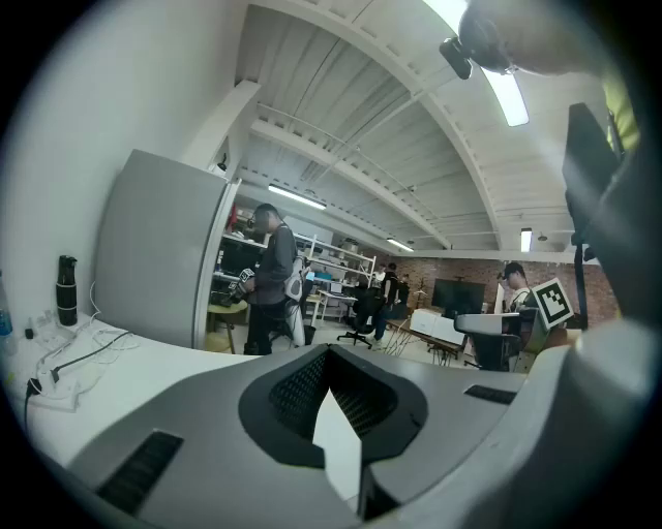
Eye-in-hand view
Q: Quick one: how much further out is the surface at (264, 199) than the surface at (356, 186)?
A: Measured from the camera, the surface at (264, 199) sits behind the surface at (356, 186) by 0.63 m.
Q: delta depth the surface at (341, 206) vs the surface at (446, 204)?
A: Along the optical axis, the surface at (341, 206) is offset behind the surface at (446, 204) by 1.38 m.
Q: Guess how far the surface at (262, 342) is from the lens.
A: In camera coordinates, the surface at (262, 342) has a depth of 1.18 m.
Q: Determine whether the surface at (350, 228) or the surface at (222, 227) is closer to the camera.
A: Of the two, the surface at (350, 228) and the surface at (222, 227), the one nearest the camera is the surface at (222, 227).
